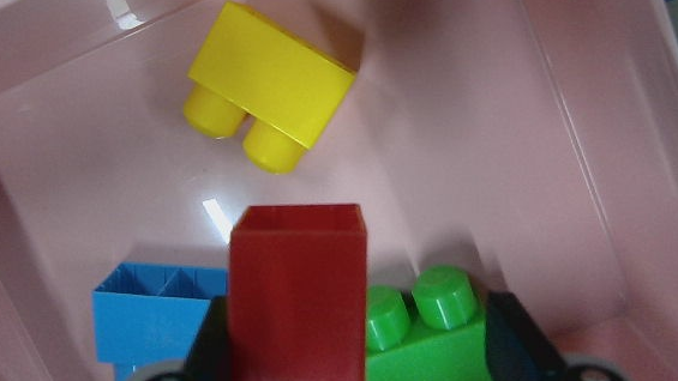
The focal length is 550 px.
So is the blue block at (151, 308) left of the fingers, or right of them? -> left
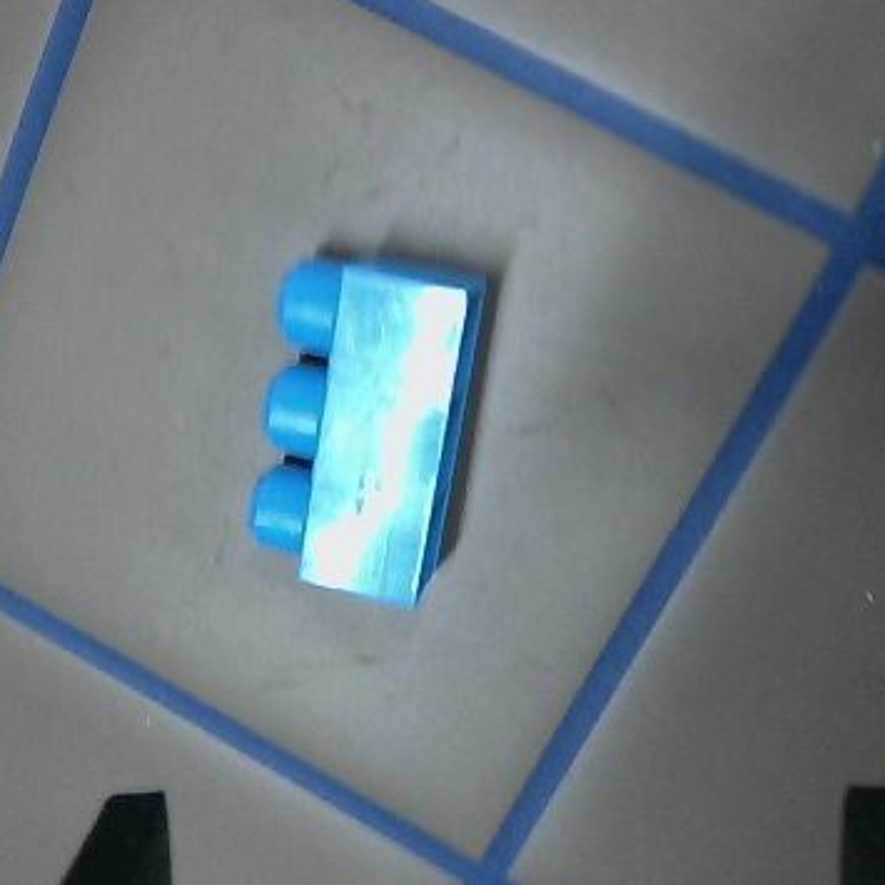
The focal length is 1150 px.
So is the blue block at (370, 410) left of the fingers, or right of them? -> left
